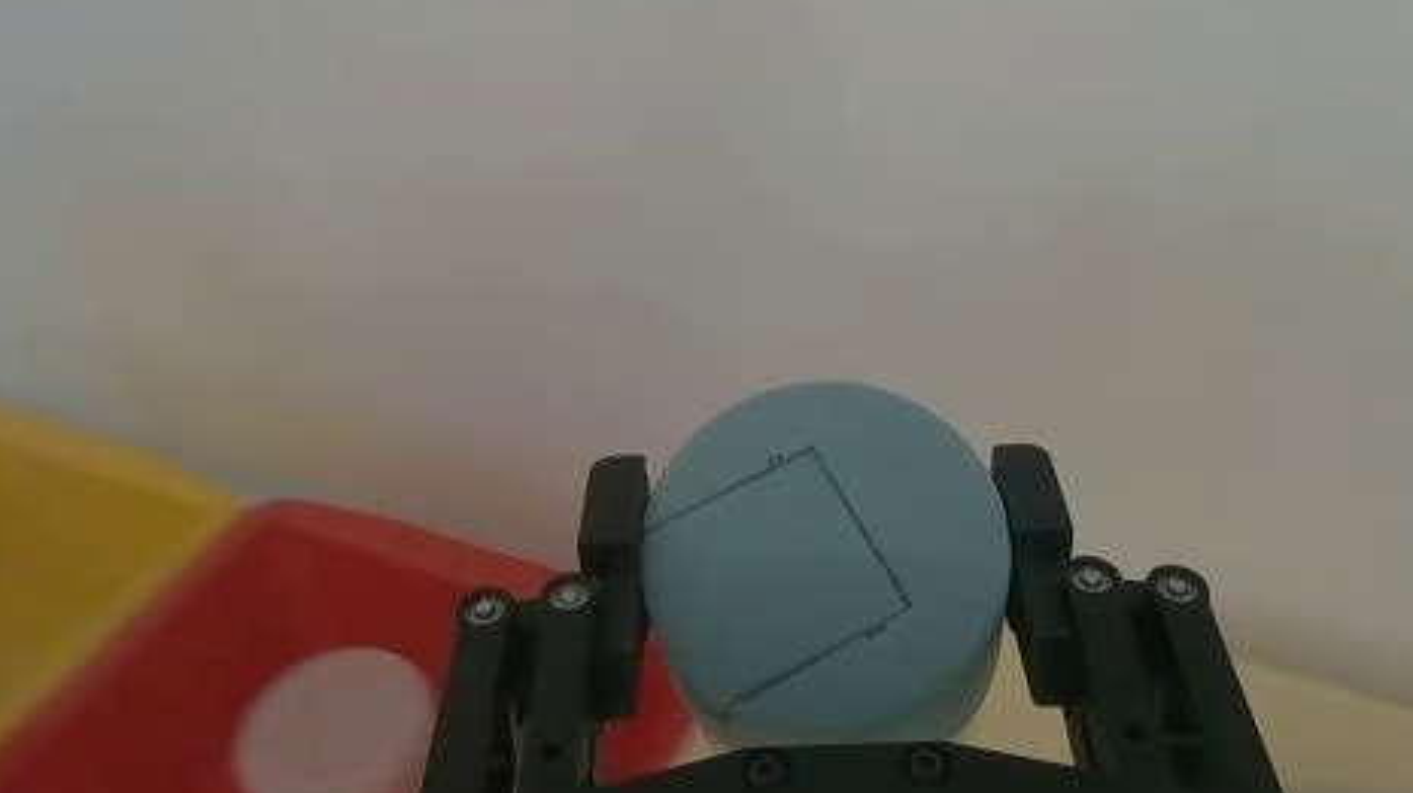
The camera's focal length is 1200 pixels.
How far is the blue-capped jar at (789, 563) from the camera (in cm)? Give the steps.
True span: about 4.6 cm
Opposite edges: (645, 568), (1010, 557)
Span in the image = sqrt((1010 - 645)^2 + (568 - 557)^2) = 365 px
Depth = focal length * true span / span in the image = 1200 * 4.6 / 365 = 15.1 cm
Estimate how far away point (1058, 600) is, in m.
0.148
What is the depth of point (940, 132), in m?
0.314
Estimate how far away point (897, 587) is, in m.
0.147
